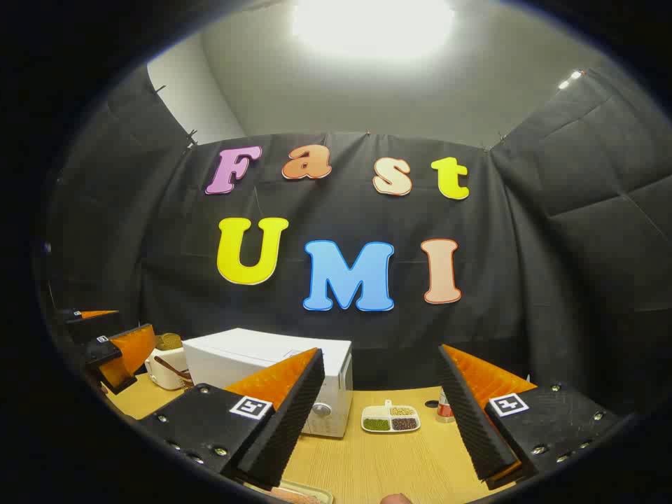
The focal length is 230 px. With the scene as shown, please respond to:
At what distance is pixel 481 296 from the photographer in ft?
2.419

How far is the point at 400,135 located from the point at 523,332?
4.190 ft

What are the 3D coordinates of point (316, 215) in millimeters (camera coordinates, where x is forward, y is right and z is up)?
(910, -82, 167)

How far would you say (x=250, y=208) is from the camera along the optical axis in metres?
0.947

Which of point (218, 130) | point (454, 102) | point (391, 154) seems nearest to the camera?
point (391, 154)

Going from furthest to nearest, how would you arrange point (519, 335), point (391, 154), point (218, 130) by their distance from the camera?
1. point (218, 130)
2. point (391, 154)
3. point (519, 335)

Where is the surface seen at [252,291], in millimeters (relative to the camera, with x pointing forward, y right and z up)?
(846, -340, -174)

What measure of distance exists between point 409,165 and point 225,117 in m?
2.286

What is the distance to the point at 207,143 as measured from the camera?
112.9 cm

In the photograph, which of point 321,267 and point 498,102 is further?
point 498,102

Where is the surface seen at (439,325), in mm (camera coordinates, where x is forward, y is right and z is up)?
(742, 385, -319)

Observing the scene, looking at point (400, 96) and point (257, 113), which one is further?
point (257, 113)

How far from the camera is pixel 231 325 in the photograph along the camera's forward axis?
0.821 metres

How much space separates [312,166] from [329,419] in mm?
1070

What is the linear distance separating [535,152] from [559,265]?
48.5 cm

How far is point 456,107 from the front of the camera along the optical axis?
1.439 meters

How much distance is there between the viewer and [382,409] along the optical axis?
0.497 meters

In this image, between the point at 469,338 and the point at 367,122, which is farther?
the point at 367,122

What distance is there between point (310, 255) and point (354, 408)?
24.91 inches

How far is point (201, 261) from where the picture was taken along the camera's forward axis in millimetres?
893

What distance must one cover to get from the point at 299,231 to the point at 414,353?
2.313 feet

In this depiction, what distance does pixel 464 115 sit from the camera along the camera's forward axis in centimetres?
149.0

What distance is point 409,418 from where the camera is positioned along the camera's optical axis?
0.424m
